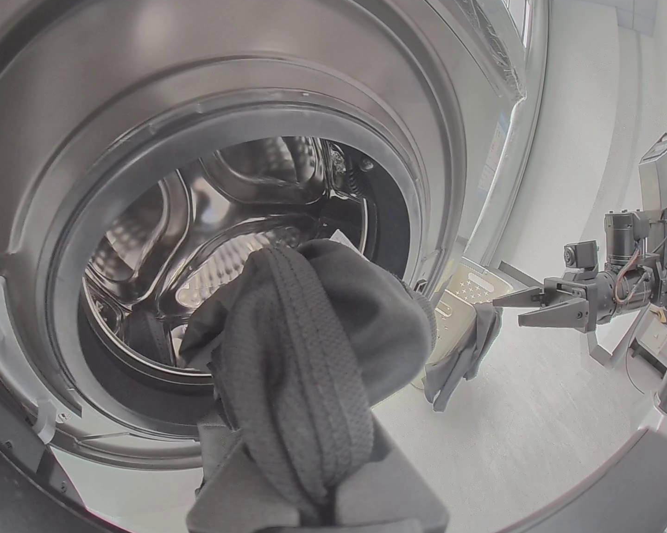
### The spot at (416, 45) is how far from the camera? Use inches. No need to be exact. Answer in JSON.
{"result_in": 5}

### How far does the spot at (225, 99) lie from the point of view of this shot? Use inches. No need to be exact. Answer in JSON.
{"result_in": 3}

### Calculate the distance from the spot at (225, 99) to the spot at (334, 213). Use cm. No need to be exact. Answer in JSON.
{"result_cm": 41}

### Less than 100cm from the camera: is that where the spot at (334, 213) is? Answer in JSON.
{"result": true}

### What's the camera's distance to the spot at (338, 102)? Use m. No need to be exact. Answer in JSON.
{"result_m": 0.11}

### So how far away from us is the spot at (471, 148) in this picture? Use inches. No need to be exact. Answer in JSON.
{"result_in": 8}

